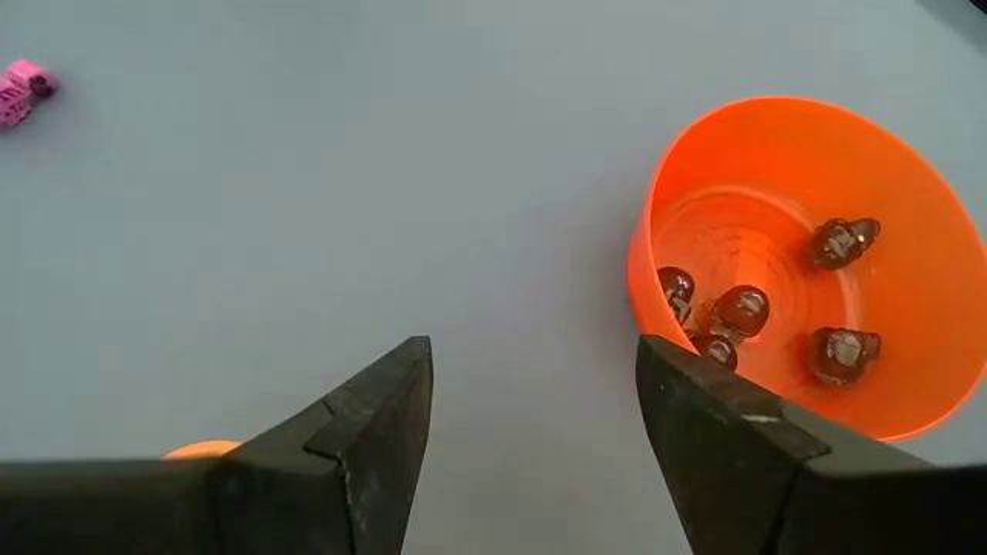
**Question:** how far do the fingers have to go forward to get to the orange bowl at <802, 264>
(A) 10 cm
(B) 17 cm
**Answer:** (A) 10 cm

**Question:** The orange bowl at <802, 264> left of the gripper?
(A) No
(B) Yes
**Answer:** (A) No

